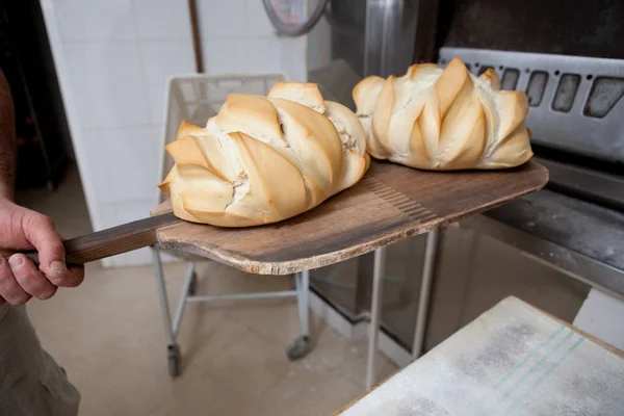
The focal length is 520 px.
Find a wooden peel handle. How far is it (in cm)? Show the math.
Position in the image: (113, 239)
Endpoints: (36, 262), (180, 221)
Apparent size = √((180 − 36)² + (262 − 221)²) = 150 px
Actual size ≈ 19.8 cm
Depth = focal length × actual size / apparent size = 520 × 19.8 / 150 = 68.6 cm
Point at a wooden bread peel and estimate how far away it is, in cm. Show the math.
Position in the image: (323, 224)
Endpoints: (70, 261), (544, 182)
Apparent size = √((544 − 70)² + (261 − 182)²) = 481 px
Actual size ≈ 67.5 cm
Depth = focal length × actual size / apparent size = 520 × 67.5 / 481 = 73.0 cm
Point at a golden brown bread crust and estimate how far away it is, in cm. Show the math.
Position in the image: (265, 157)
Endpoints: (161, 188), (363, 130)
Apparent size = √((363 − 161)² + (188 − 130)²) = 210 px
Actual size ≈ 29.9 cm
Depth = focal length × actual size / apparent size = 520 × 29.9 / 210 = 74.0 cm
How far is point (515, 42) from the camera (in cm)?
106.3
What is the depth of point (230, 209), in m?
0.710
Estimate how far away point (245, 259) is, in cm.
66.4
